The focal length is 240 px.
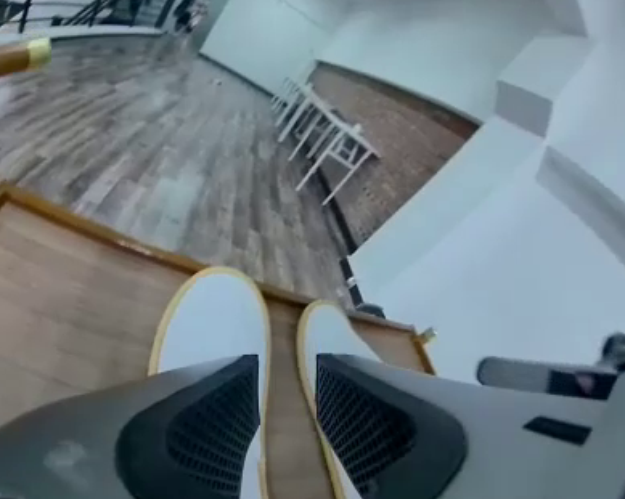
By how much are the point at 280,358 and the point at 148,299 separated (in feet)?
0.48

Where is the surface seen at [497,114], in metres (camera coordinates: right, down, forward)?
(1.134, -0.793, 1.183)

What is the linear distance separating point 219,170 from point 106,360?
70.54 inches

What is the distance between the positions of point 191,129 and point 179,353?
227.3 cm

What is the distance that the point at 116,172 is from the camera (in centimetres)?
104.0

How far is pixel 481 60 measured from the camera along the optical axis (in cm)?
140.7

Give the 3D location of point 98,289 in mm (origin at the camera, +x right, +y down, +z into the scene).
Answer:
(-182, 37, 164)

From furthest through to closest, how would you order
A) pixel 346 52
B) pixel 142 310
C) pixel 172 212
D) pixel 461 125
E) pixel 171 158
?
pixel 346 52 > pixel 461 125 > pixel 171 158 > pixel 172 212 > pixel 142 310

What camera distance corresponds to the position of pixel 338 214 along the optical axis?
2469 mm

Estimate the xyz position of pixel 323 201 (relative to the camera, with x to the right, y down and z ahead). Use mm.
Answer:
(125, -517, 2590)

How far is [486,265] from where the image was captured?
4.048 ft

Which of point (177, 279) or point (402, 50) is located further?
point (402, 50)

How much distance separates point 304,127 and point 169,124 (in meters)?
2.56

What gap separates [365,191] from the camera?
2.26 meters

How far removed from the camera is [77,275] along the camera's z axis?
0.510 ft

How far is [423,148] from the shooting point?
1852 mm

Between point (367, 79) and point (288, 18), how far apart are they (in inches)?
116.85

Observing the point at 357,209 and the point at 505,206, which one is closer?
the point at 505,206

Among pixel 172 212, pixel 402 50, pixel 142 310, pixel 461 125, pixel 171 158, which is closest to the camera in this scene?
pixel 142 310

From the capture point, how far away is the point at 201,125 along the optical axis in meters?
2.01

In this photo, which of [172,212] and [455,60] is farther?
[455,60]

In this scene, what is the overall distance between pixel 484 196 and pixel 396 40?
2.58 metres

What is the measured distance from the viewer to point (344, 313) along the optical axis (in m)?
0.34
